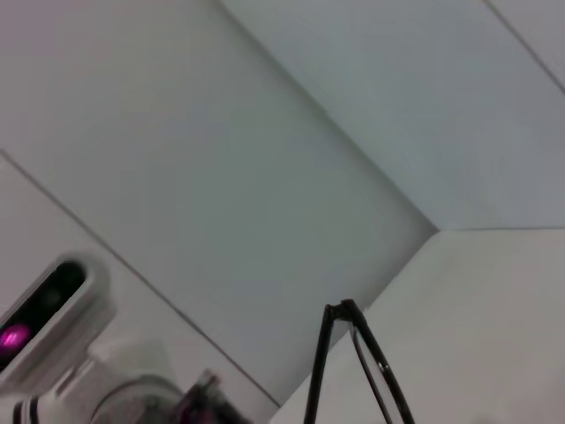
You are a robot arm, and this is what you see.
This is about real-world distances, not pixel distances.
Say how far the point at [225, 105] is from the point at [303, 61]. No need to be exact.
11 centimetres
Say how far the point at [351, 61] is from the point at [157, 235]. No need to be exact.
32 centimetres
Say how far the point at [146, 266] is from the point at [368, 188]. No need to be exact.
31 centimetres
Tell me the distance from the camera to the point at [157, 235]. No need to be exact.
67 centimetres
